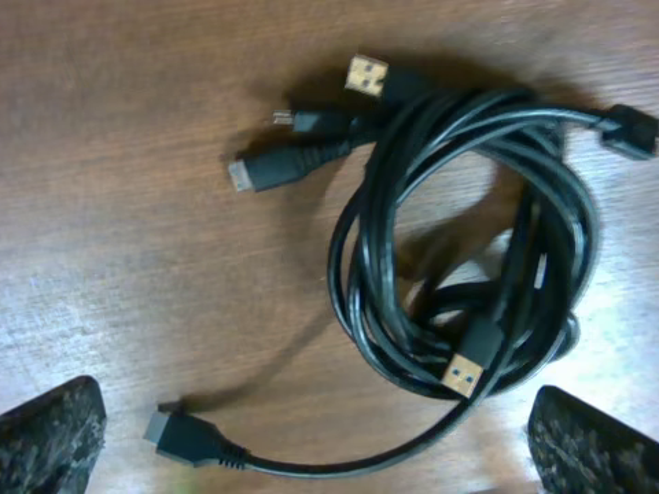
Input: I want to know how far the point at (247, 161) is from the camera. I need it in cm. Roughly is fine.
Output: About 16 centimeters
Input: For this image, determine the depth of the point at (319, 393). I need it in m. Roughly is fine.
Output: About 0.22 meters
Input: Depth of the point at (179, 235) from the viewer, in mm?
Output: About 178 millimeters
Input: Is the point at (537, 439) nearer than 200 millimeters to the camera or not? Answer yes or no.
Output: Yes
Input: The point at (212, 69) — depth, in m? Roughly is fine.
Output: About 0.15 meters
